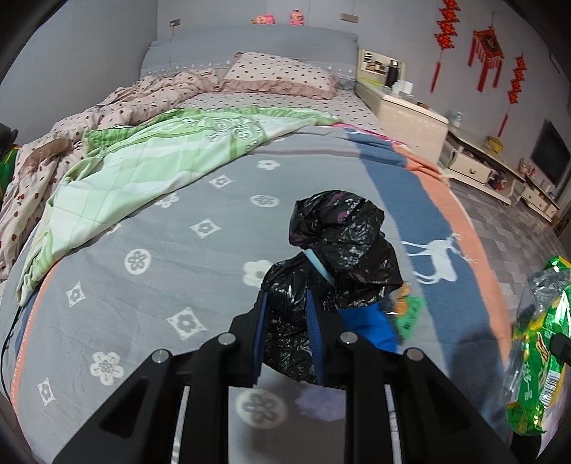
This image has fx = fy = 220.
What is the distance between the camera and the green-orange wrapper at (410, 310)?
9.0 in
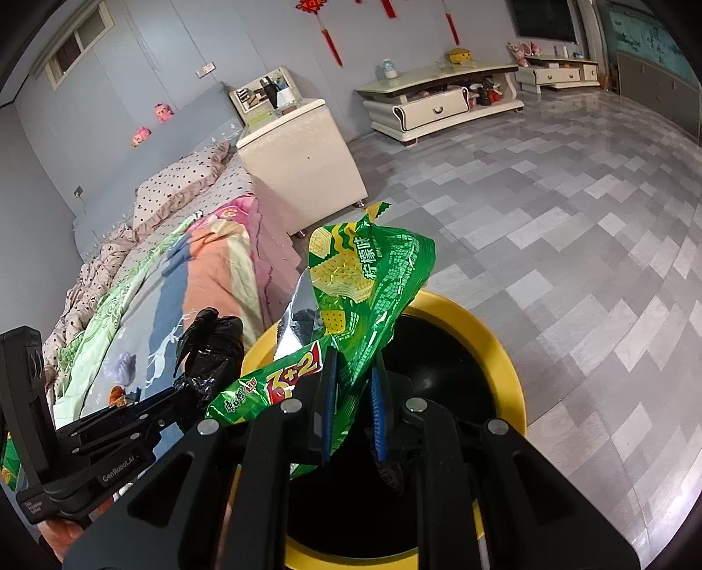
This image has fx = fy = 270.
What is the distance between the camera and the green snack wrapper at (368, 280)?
4.5 in
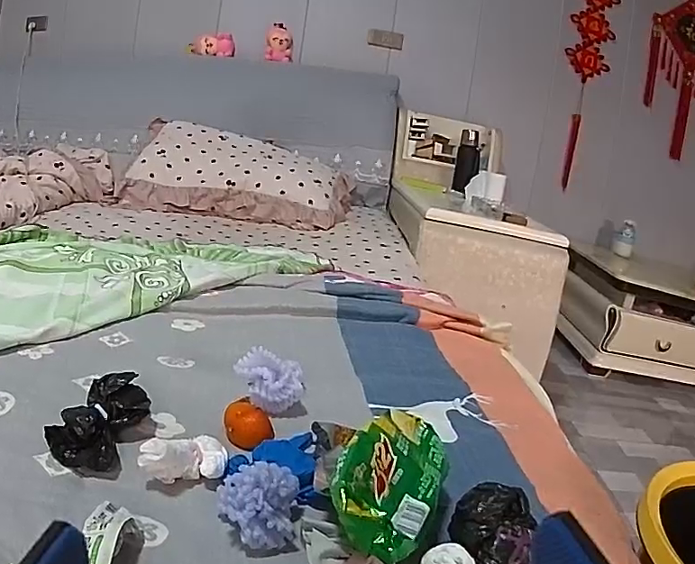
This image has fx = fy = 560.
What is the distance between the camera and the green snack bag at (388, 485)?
14.0 in
